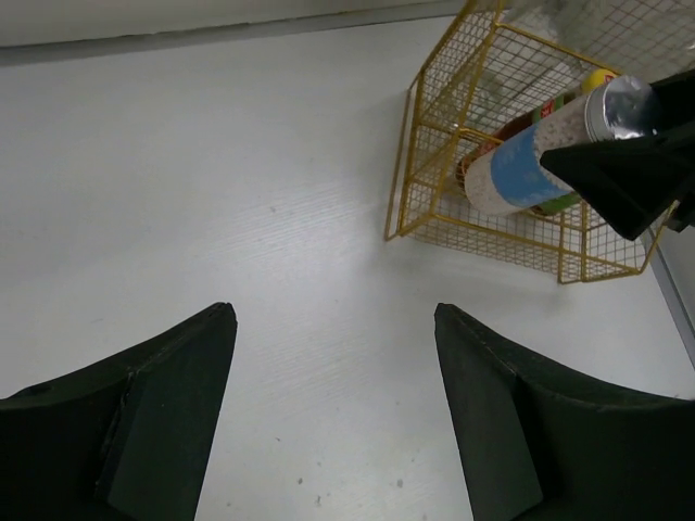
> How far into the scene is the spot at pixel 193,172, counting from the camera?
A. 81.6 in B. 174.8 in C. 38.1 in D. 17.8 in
D
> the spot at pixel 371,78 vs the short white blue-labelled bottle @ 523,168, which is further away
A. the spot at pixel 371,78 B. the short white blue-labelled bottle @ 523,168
A
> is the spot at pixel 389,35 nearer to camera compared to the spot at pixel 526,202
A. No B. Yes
A
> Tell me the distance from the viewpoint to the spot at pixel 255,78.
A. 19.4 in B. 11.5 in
A
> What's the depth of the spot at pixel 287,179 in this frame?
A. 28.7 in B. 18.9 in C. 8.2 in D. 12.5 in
B
